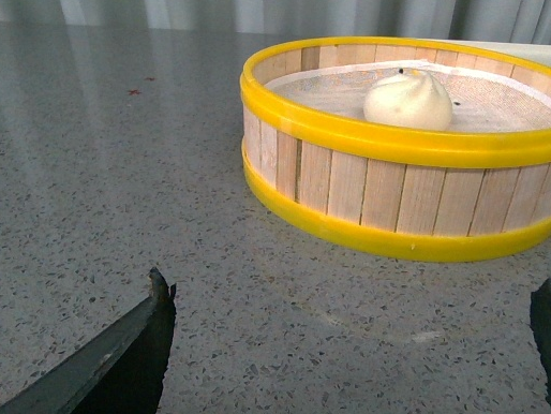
Query: Would the white bun have to move leftward in the picture to reach its centre?
A. yes
B. no
Result: A. yes
Query: If every pixel's y were replaced by height minus y, which side would the yellow-rimmed wooden steamer basket located at (417, 187) land on, left or right?
A. right
B. left
Result: A. right
Query: Cropping away the half of the image without the white bun, which half would be kept, right or left?
A. left
B. right
Result: B. right
Query: If the yellow-rimmed wooden steamer basket located at (417, 187) were dragged vertically to the bottom of the photo, would the bottom-right quarter contain it?
A. no
B. yes
Result: B. yes
